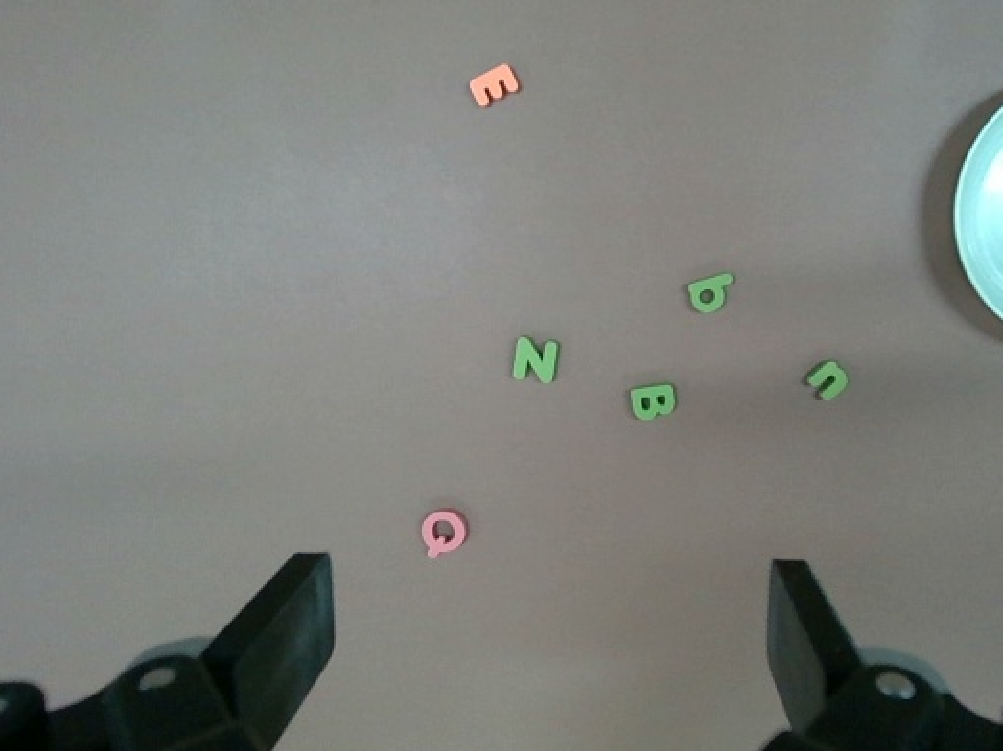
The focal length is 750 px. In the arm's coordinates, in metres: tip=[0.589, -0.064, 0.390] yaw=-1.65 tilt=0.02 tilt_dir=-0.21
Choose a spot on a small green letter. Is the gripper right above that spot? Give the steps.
Small green letter: pixel (543, 363)
Spot straight below the gripper: (584, 362)
Gap right in the picture: about -0.030 m
Gap up in the picture: about 0.002 m
Picture right, in the arm's axes = (cos(yaw), sin(yaw)) = (cos(-1.65), sin(-1.65)) = (-0.079, -0.997)
Picture up, in the arm's axes = (-sin(yaw), cos(yaw)) = (0.997, -0.079)
Move = gap right * picture right + gap up * picture up = -0.030 * (-0.079, -0.997) + 0.002 * (0.997, -0.079) = (0.004, 0.030) m
New position = tip + move = (0.589, -0.064) + (0.004, 0.030) = (0.593, -0.034) m
Length of the move = sqrt(0.004^2 + 0.030^2) = 0.030 m
Lined up (within 0.02 m)? 0.030 >= 0.02, so no
